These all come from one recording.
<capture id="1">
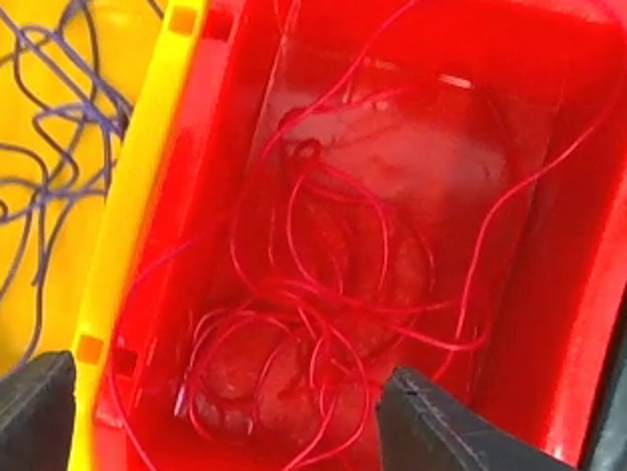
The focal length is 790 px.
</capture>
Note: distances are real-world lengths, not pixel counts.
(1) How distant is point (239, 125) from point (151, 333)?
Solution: Measured point to point, point (151, 333) and point (239, 125) are 0.072 metres apart.
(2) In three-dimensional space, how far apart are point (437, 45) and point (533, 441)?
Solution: From point (437, 45) to point (533, 441) it is 0.119 metres.
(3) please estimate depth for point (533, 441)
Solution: As far as I can tell, point (533, 441) is 0.201 metres from the camera.
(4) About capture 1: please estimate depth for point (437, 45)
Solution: The depth at point (437, 45) is 0.245 metres.
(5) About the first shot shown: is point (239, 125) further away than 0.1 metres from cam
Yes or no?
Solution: Yes.
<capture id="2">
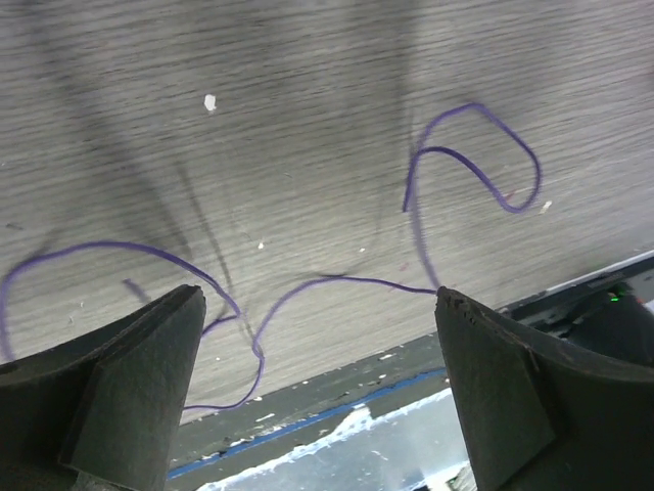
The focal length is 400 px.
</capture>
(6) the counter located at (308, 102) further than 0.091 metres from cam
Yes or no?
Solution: Yes.
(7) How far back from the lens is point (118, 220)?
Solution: The distance from the camera to point (118, 220) is 0.131 metres.
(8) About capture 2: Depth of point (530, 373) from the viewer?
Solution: Point (530, 373) is at a depth of 0.083 metres.
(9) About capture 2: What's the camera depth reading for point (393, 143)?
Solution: The camera's distance to point (393, 143) comes out to 0.151 metres.
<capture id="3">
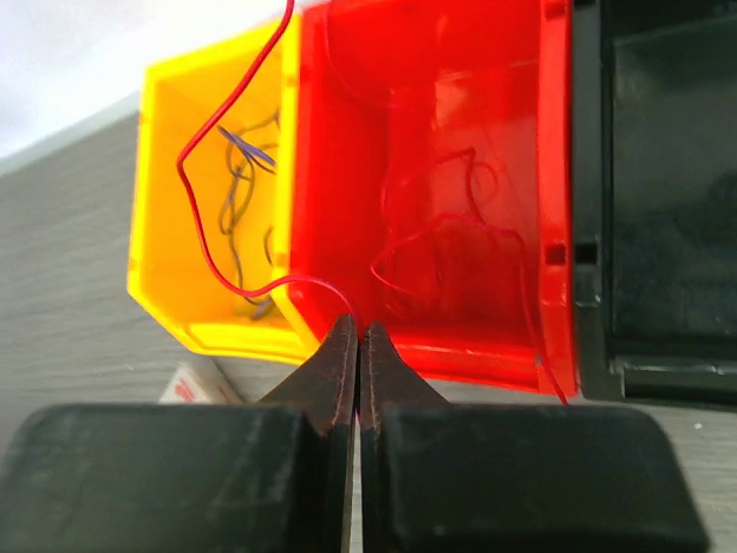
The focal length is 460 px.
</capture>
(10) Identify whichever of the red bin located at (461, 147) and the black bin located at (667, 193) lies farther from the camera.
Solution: Of the red bin located at (461, 147) and the black bin located at (667, 193), the more remote from the camera is the red bin.
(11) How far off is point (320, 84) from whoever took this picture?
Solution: Point (320, 84) appears at a camera distance of 0.220 metres.
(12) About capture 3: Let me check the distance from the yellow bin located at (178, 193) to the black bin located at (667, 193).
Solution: The vector from the yellow bin located at (178, 193) to the black bin located at (667, 193) has a length of 0.269 metres.
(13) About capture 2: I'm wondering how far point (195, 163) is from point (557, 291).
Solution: Point (195, 163) lies at a distance from point (557, 291) of about 0.289 metres.
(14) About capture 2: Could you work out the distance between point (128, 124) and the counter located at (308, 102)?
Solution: From point (128, 124) to the counter located at (308, 102) it is 0.053 metres.
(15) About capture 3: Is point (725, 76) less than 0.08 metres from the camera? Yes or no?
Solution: No.
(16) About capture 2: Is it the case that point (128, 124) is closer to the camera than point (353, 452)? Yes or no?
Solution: Yes.
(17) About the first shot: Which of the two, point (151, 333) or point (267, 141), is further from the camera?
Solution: Of point (151, 333) and point (267, 141), the one farther from the camera is point (267, 141).
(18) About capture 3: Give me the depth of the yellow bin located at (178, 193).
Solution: As far as I can tell, the yellow bin located at (178, 193) is 0.291 metres from the camera.
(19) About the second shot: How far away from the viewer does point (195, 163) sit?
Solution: The z-distance from the camera to point (195, 163) is 0.127 metres.
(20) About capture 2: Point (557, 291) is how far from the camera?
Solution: The distance between the lens and point (557, 291) is 0.307 metres.
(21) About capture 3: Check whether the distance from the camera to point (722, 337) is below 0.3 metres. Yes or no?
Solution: Yes.
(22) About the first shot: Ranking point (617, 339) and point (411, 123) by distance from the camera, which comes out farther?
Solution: Checking point (617, 339) against point (411, 123), the farther from the camera turns out to be point (411, 123).
